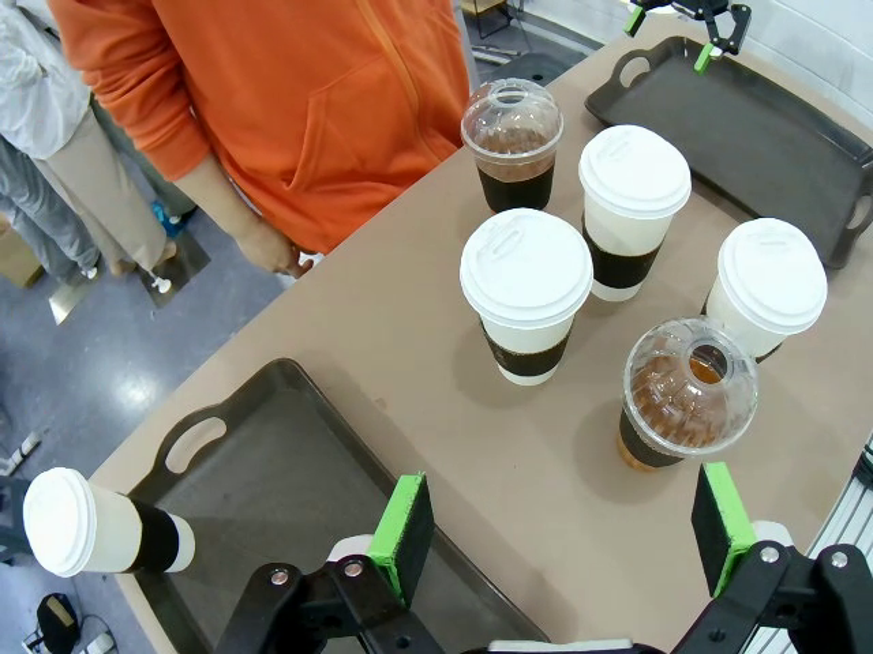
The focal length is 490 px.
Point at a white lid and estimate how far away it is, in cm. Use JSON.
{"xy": [525, 259], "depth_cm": 32.3}
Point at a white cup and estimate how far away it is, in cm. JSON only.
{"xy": [768, 293], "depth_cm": 27.9}
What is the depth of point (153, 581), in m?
0.41
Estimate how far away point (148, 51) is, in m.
0.41
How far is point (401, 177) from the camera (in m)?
0.66
